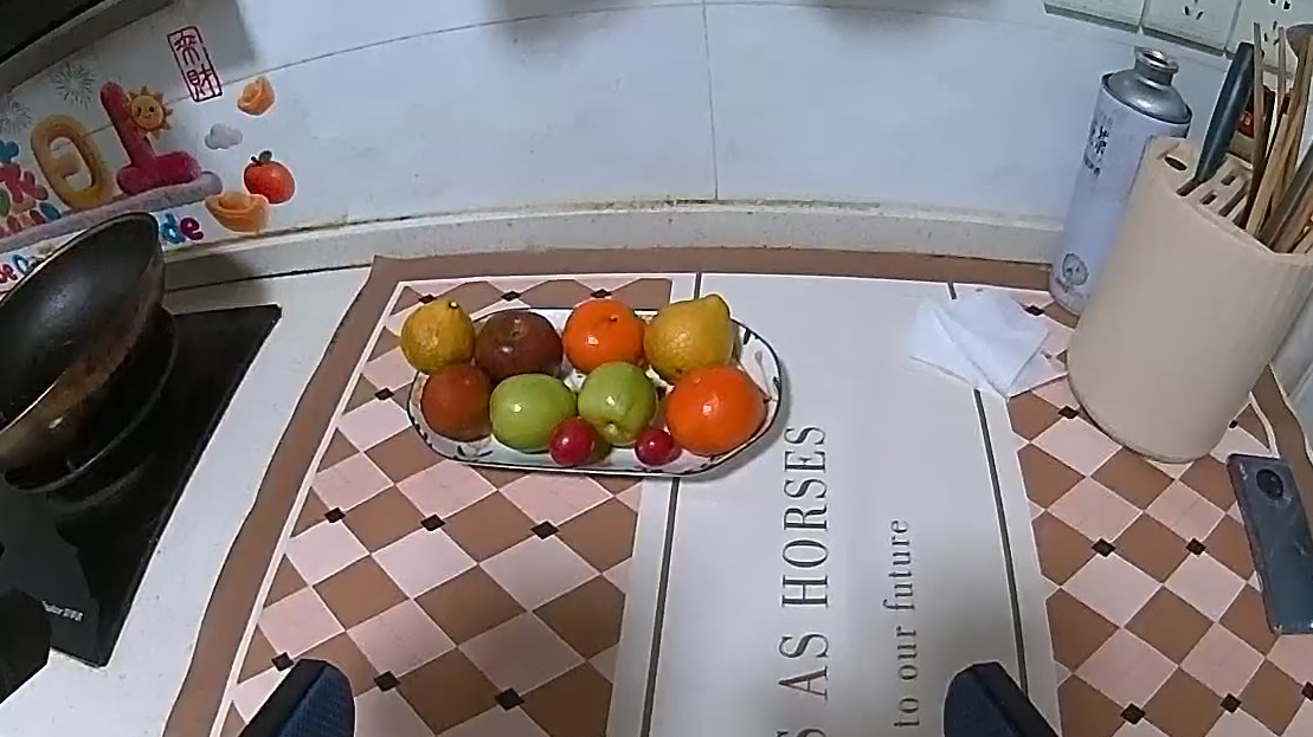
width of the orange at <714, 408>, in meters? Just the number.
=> 0.064
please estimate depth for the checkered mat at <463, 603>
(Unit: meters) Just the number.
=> 0.458
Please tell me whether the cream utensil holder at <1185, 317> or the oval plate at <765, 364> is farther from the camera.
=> oval plate
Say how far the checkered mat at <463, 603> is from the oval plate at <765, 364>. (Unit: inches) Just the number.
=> 10.6
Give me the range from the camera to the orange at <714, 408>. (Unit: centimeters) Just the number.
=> 46.3
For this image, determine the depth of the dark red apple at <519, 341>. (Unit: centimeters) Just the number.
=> 51.3
